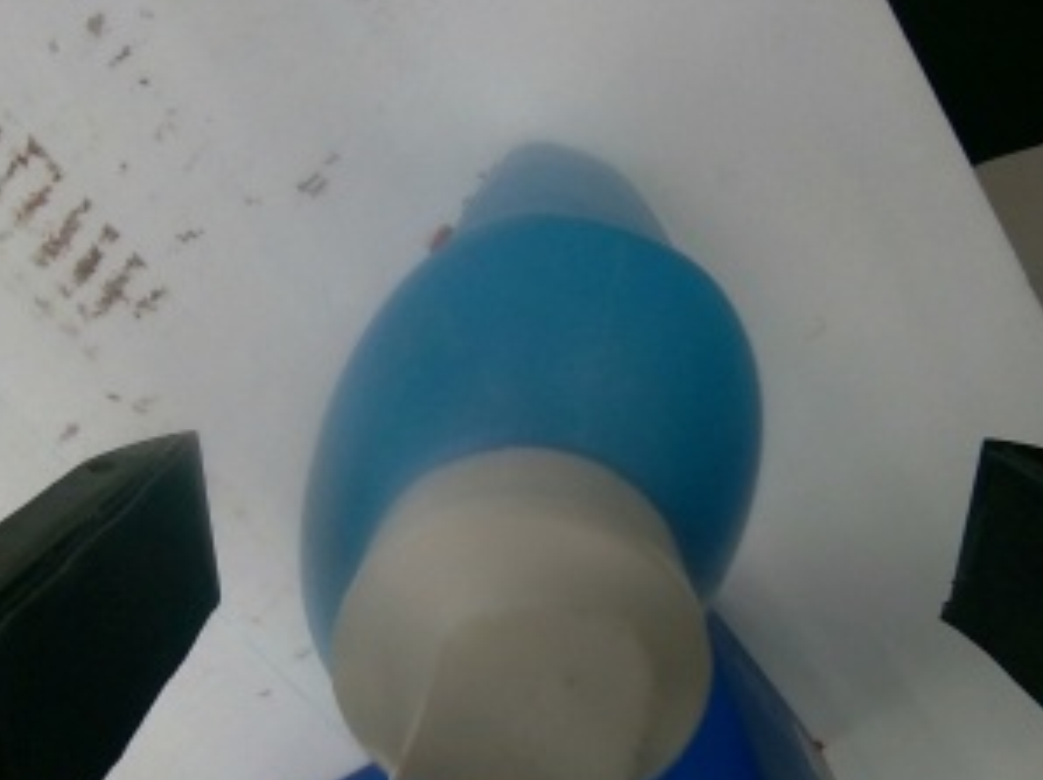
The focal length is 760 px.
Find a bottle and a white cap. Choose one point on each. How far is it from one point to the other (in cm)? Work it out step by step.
Bottle: at (533, 480), depth ≈ 6.5 cm
White cap: at (523, 662), depth ≈ 5.5 cm
Offset in the image plane ≈ 1.2 cm
Depth offset = 6.5 - 5.5 = 1.0 cm
Distance = √(offset in the image plane² + depth offset²) = √(1.2² + 1.0²) = 1.6 cm
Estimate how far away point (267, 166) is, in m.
0.231
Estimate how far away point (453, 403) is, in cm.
7.9
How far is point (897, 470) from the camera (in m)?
0.258
